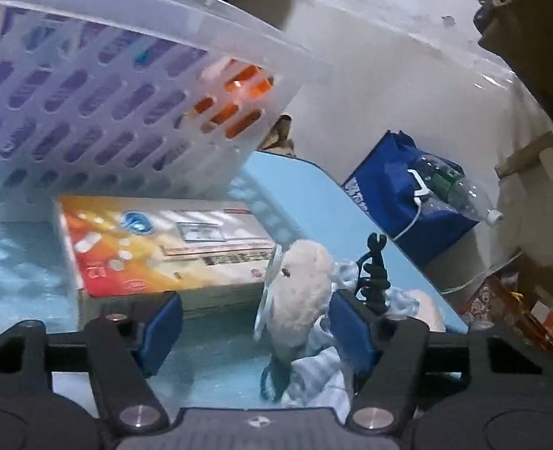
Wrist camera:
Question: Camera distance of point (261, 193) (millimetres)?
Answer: Depth: 338 mm.

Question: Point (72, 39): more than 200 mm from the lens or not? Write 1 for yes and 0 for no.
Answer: 0

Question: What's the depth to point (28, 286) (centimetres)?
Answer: Roughly 15.2 cm from the viewpoint.

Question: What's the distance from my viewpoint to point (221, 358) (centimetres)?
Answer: It's roughly 18.0 cm from the lens.

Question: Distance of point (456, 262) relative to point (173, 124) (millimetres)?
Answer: My estimate is 708 mm.

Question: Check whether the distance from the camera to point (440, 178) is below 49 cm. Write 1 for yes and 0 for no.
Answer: 0

